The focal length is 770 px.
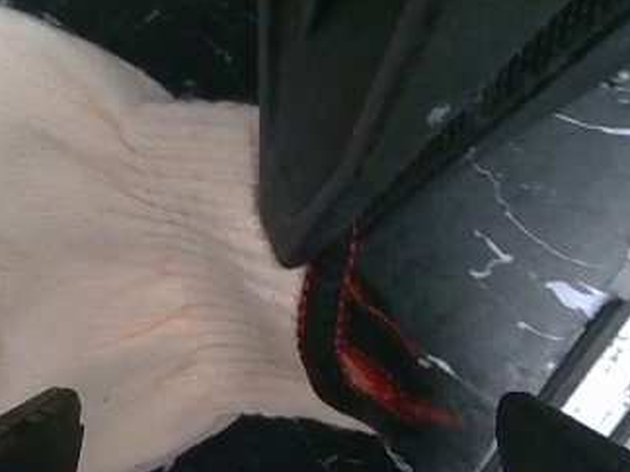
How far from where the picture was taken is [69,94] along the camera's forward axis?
0.572 feet

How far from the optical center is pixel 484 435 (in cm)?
18.5

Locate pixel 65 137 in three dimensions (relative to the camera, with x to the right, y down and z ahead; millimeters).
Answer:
(-58, -23, 178)

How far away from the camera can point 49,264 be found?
187 mm

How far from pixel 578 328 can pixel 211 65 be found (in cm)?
11.0

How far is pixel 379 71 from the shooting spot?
91mm

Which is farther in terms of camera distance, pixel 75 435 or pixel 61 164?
pixel 61 164

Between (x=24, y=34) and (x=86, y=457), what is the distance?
102 millimetres

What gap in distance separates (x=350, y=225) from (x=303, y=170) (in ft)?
0.044

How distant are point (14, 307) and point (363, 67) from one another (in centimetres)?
12.7

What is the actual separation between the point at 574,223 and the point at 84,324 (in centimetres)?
12.1

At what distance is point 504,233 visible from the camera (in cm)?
18.7

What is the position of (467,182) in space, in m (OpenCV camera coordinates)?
(0.037, -0.013, 0.188)

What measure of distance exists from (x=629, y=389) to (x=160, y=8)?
0.484 feet

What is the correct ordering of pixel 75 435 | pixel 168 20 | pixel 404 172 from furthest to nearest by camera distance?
pixel 168 20 > pixel 75 435 > pixel 404 172

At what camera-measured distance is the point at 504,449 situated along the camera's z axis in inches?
5.68

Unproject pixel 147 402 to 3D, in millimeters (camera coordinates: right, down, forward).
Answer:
(-42, 41, 186)

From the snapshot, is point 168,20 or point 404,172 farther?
point 168,20

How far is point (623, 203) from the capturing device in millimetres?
185

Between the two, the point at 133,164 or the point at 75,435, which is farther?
the point at 133,164

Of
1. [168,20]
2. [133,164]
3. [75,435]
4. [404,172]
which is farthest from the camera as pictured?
[168,20]

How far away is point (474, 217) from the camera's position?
18.7 centimetres

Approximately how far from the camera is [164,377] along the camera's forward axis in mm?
185
